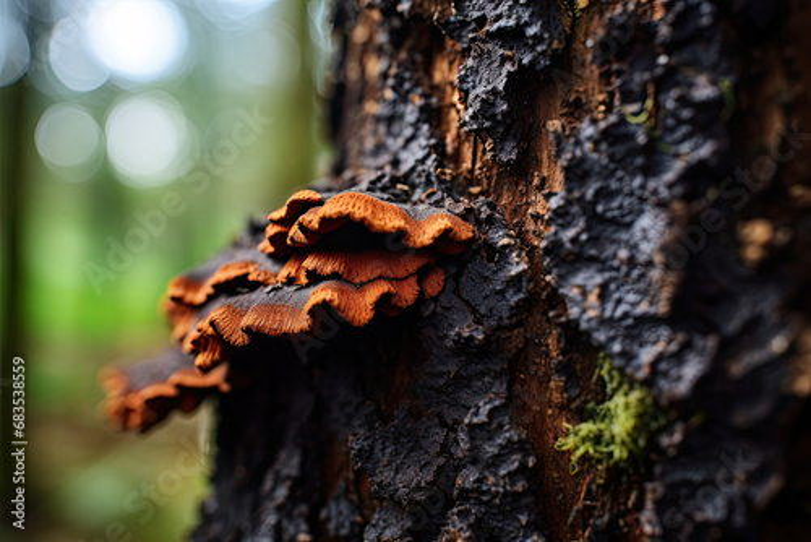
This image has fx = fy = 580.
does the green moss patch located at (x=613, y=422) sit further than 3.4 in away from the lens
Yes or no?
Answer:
yes
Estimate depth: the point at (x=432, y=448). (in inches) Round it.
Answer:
9 in
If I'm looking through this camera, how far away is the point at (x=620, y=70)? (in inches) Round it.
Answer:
8 in
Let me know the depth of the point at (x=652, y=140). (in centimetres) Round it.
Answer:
19 cm
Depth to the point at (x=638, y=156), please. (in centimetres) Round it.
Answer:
19 cm
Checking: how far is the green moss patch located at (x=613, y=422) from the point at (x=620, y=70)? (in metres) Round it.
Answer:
0.12 m
